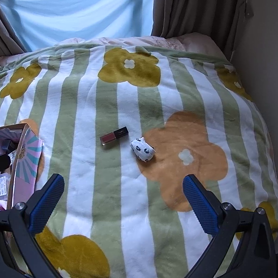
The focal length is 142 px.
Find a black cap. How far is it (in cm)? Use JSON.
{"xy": [114, 135], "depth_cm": 40.2}
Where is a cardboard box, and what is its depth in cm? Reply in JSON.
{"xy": [17, 160], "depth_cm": 28.0}
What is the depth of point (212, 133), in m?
0.38
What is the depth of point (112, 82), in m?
0.47
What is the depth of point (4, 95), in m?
0.50
